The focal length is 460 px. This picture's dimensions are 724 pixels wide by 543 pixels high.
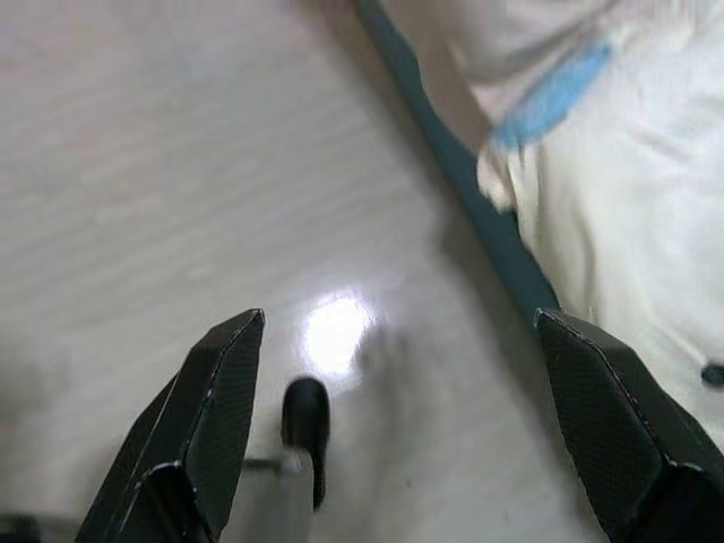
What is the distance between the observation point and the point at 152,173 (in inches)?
31.60

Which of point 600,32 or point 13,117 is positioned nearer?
point 600,32

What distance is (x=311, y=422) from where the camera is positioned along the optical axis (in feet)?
2.086

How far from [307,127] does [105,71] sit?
14.98 inches

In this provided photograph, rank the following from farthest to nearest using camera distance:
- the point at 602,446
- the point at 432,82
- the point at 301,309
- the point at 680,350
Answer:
the point at 301,309 > the point at 432,82 > the point at 680,350 > the point at 602,446

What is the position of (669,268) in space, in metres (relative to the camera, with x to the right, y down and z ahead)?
(0.173, 0.003, 0.260)

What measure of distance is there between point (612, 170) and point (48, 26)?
99.0 centimetres

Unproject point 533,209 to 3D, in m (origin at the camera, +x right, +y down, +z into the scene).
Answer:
(0.112, -0.036, 0.305)

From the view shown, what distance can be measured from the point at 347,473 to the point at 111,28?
2.858ft

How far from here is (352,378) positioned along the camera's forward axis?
0.697 meters

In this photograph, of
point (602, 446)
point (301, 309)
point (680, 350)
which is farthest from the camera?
point (301, 309)

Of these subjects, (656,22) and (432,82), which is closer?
(656,22)

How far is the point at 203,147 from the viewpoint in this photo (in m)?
0.809

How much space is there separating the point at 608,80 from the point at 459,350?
501 millimetres

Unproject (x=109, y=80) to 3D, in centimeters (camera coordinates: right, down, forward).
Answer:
(-46.0, -33.0, 82.6)

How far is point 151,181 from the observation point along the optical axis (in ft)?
2.624

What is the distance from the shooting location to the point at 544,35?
29.4cm

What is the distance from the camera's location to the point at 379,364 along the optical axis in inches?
27.59

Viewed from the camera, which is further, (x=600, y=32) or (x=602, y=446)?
(x=600, y=32)

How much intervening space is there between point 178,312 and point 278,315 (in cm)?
16.0

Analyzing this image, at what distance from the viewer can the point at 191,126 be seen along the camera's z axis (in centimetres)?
81.6

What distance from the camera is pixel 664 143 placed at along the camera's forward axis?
0.267 m

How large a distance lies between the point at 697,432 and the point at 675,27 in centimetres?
29.4
